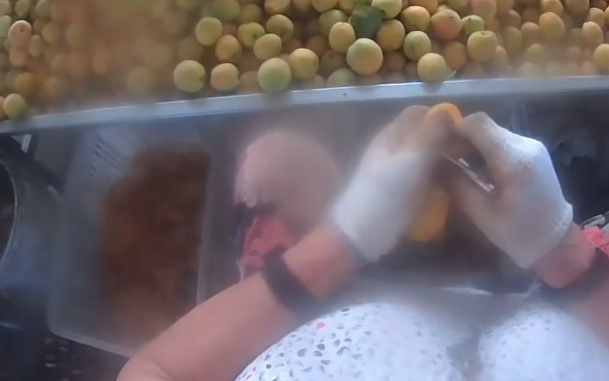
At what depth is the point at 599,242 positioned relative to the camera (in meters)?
0.39

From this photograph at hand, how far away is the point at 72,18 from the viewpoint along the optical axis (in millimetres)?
589

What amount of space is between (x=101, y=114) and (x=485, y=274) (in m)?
0.62

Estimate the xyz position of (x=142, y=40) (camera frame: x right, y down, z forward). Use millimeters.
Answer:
(-278, -239, 574)

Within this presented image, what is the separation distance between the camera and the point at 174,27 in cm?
56.1

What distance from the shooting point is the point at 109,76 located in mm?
591

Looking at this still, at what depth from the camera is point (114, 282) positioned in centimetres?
86.1

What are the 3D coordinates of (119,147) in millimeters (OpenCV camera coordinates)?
(-472, -93, 901)

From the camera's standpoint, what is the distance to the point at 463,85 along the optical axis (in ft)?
1.65

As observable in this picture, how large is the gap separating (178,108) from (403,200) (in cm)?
43.4

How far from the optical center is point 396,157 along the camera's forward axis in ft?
0.88

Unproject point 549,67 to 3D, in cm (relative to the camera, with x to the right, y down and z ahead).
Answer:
(40.2, -19.0, 51.9)

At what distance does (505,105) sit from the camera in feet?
2.36

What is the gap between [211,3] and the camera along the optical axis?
559mm
